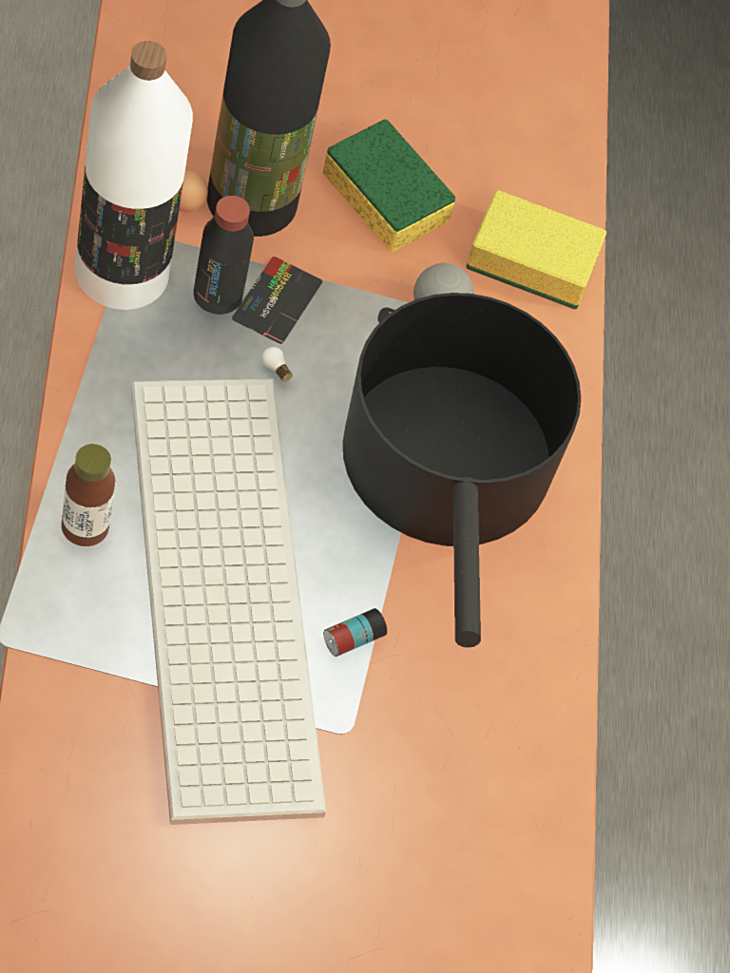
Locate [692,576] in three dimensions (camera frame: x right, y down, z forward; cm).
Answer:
(39.5, 10.8, 336.9)

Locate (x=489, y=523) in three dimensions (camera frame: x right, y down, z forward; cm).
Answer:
(11.0, 3.2, 247.0)

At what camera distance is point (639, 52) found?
12.450 feet

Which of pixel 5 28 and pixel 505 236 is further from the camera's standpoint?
pixel 5 28

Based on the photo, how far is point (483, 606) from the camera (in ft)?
8.11

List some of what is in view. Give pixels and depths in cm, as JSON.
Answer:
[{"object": "bottle", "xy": [224, 257], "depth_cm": 251.8}, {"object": "sponge", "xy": [535, 249], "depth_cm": 263.9}]

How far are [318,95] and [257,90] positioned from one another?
0.219ft

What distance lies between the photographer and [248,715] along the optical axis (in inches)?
93.00

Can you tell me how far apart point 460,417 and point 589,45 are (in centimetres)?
49.0

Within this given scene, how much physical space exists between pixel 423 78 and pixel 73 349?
487 mm

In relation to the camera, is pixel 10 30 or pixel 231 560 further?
pixel 10 30

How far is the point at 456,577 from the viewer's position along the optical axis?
233.2 centimetres

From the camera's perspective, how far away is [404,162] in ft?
8.76

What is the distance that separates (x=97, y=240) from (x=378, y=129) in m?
0.34

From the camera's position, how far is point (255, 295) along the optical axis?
8.561 ft

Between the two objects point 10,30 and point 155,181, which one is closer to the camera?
point 155,181

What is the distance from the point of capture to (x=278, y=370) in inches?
100.56

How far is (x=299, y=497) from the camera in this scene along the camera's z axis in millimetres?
2502
